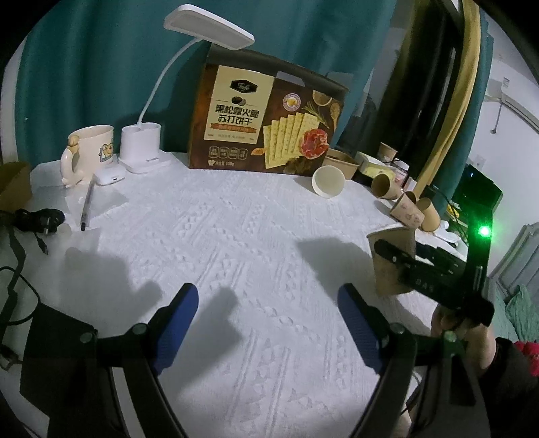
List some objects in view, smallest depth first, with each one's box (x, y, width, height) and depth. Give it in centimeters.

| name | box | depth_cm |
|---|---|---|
| brown cardboard box | [189, 45, 158, 131] | 35.4 |
| brown paper bowl | [322, 148, 37, 32] | 55.8 |

